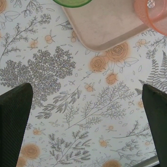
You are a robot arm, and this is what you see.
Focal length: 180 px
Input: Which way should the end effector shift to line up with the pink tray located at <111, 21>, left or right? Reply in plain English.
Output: The pink tray located at <111, 21> is positioned to the gripper's right.
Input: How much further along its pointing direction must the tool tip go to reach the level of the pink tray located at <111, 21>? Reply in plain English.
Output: The axial distance from the jaws to the pink tray located at <111, 21> is 17.2 cm.
